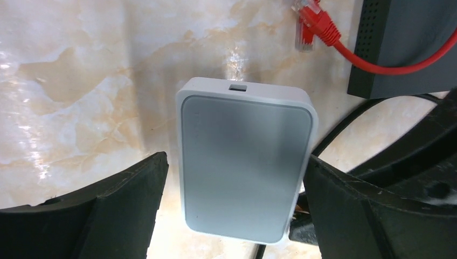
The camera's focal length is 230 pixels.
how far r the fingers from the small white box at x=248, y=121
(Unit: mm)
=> The gap from the gripper tips to the small white box is around 41 millimeters.
